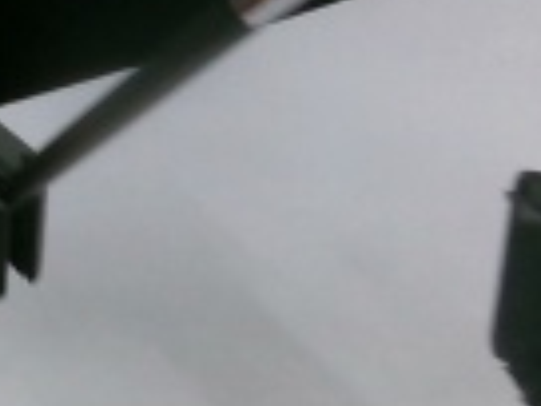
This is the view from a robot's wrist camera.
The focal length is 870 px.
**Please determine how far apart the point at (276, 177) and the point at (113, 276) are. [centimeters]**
9.2

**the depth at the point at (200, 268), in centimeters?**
33.6

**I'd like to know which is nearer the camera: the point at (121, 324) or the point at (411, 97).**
point at (121, 324)

